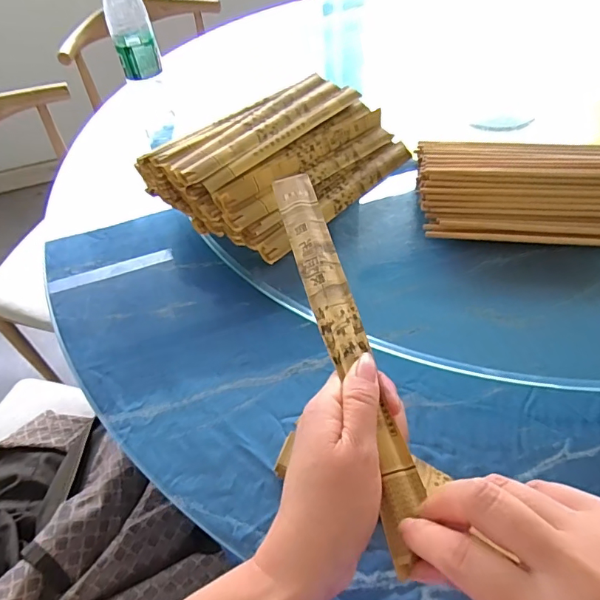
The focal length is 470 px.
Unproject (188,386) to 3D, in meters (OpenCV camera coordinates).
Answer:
(-0.111, 0.085, 0.465)

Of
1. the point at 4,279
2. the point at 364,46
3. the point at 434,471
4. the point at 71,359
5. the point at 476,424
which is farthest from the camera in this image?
the point at 364,46

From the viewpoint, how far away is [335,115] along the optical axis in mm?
608

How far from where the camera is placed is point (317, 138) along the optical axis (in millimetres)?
582

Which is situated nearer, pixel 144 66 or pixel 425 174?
pixel 425 174

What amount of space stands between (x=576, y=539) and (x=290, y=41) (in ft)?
6.180

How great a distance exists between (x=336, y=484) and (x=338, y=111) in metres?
0.509

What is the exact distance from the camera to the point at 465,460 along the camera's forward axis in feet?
1.308

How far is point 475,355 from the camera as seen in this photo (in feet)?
1.526

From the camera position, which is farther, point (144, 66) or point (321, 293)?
point (144, 66)

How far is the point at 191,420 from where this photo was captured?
0.439 m

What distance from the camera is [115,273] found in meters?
0.574

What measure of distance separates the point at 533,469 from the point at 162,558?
45.0 cm

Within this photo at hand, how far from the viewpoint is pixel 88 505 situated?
57.2 cm

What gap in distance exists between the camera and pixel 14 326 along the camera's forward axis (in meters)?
1.070

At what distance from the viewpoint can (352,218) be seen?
56.3cm

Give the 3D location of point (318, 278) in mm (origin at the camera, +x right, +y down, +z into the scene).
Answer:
(12, -14, 304)

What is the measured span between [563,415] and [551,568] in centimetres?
28.5

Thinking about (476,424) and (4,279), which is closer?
(476,424)

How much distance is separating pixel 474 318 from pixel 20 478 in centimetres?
64.4

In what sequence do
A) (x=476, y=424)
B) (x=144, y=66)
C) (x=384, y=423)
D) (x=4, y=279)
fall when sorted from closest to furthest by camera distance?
(x=384, y=423)
(x=476, y=424)
(x=144, y=66)
(x=4, y=279)

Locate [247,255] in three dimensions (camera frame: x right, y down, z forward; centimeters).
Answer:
(-5.9, -5.0, 52.5)

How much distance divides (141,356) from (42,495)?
326mm
